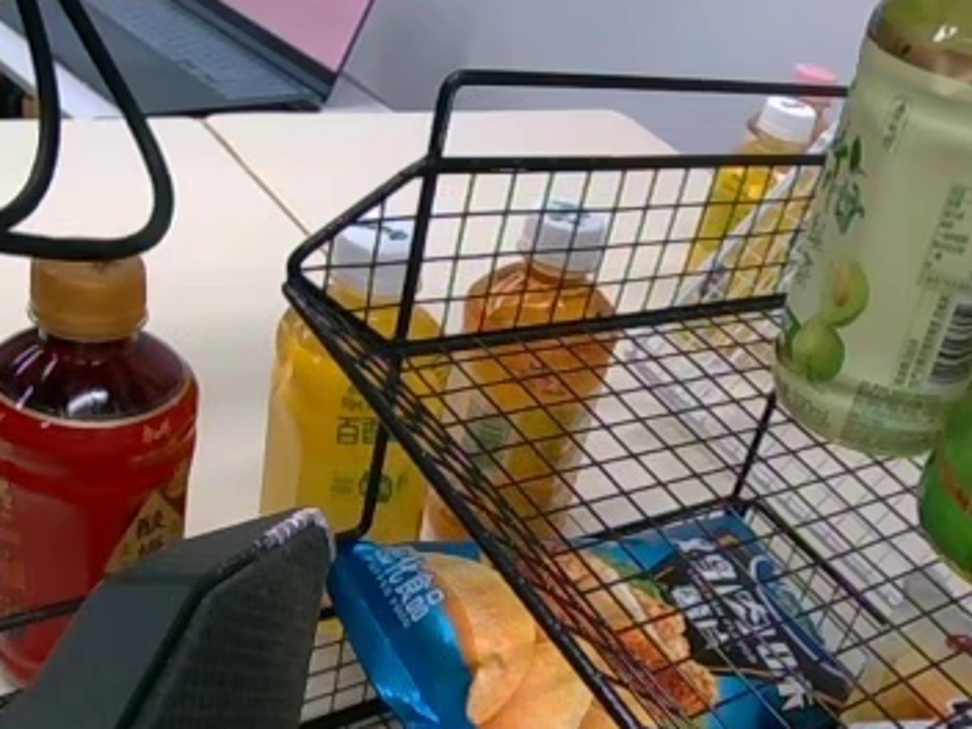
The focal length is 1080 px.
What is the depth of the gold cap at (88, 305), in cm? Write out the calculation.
Physical size ≈ 2.2 cm
Edges: (88, 263), (88, 341)
Apparent size = 341 - 263 = 78 px
Depth = focal length × physical size / apparent size = 1080 × 2.2 / 78 = 30.5 cm
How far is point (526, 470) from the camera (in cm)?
43.0
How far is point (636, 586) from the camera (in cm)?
37.9
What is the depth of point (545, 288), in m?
0.398
